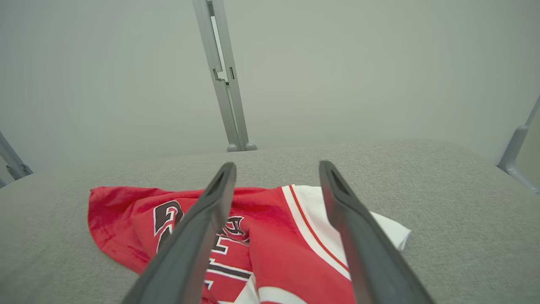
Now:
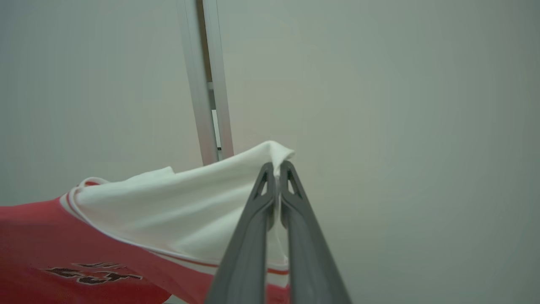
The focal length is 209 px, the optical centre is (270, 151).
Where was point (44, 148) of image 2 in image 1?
[75, 41]
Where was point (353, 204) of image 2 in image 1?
[345, 62]
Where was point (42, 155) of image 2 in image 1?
[74, 48]
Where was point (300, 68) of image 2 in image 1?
out of view
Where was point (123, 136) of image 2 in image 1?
[145, 17]
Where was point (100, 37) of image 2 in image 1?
out of view
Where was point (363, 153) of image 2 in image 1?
[353, 10]
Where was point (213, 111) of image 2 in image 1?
out of view
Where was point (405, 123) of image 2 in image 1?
out of view
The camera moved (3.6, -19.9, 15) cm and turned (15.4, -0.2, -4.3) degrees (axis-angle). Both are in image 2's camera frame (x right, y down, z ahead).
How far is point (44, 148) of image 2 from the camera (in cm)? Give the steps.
In image 1: (75, 41)
Lens distortion: too large to triangulate
Depth ≈ 53.8 cm
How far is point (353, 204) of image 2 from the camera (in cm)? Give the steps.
In image 1: (345, 62)
Lens distortion: small
Corrected for the turn = (345, 62) rotated by (-15.4, 0.2, 4.3) degrees = (345, 128)
Parallax in y = 128 - 204 = -76 px
Pixels from centre = 128 - 151 = -23 px
Depth = (focal length × move down - pixels from centre × move ahead) / parallax = (209 × (-19.9) - (-23) × 15) / (-76) = (-4159.1 - (-345)) / (-76) = -3814.1 / (-76) = 50.2 cm
